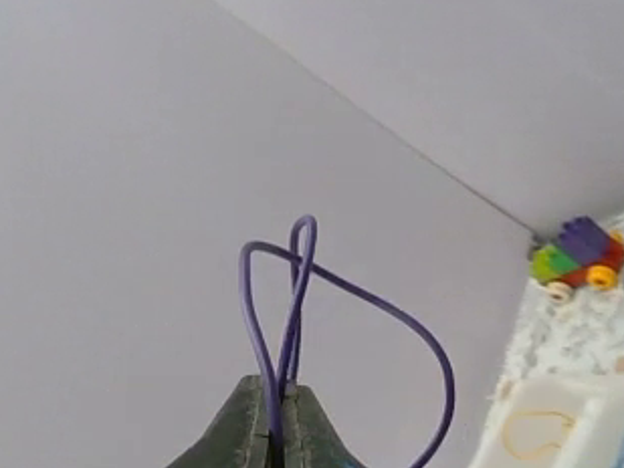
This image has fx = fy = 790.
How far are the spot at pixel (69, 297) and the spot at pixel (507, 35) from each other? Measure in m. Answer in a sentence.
The actual distance between the spot at pixel (69, 297) and the spot at pixel (507, 35) is close to 0.518 meters.
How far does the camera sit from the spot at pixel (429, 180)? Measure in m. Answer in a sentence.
Looking through the camera, the spot at pixel (429, 180) is about 1.016 meters away.
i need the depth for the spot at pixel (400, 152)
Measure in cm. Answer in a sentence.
The depth of the spot at pixel (400, 152) is 101.0 centimeters.
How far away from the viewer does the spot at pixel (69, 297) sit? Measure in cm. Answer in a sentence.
The spot at pixel (69, 297) is at a depth of 75.1 centimeters.
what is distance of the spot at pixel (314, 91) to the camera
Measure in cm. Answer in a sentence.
The distance between the lens and the spot at pixel (314, 91) is 97.7 centimeters.
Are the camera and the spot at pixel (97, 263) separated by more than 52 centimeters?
Yes.
